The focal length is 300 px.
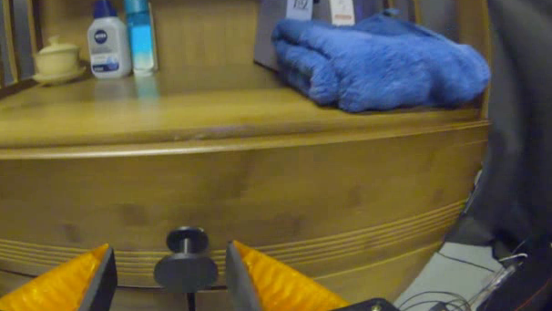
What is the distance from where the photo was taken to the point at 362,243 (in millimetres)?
245

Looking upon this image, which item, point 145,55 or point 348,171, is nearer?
point 348,171

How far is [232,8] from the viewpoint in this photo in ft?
1.496

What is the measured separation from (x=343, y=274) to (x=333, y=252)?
41 millimetres

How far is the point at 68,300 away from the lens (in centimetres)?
7.5

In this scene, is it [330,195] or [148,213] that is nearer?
[148,213]

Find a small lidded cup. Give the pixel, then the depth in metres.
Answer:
[58,59], 0.326 metres

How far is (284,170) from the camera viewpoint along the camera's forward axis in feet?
0.611

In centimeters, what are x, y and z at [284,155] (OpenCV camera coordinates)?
(0.5, 0.0, 18.1)

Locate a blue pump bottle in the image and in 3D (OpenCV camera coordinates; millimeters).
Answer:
(139, 25), at (-186, -221, 363)

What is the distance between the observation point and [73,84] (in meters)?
0.342

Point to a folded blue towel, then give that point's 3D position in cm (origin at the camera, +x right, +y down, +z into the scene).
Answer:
[377,63], at (7.6, -7.0, 19.4)

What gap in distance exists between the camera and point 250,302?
95 mm

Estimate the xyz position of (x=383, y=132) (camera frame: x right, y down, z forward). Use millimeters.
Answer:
(77, -16, 200)

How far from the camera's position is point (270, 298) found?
100mm

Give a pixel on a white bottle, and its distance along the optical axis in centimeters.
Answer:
(108, 41), 34.8 centimeters

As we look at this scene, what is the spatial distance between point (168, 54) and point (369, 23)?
13.19 inches

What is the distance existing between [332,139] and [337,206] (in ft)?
0.194

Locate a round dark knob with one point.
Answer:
[186, 260]

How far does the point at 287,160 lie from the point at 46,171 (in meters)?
0.151

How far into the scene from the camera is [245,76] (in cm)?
36.6

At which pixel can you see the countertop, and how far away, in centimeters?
(131, 116), 18.9 centimeters

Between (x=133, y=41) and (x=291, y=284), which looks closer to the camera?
(x=291, y=284)
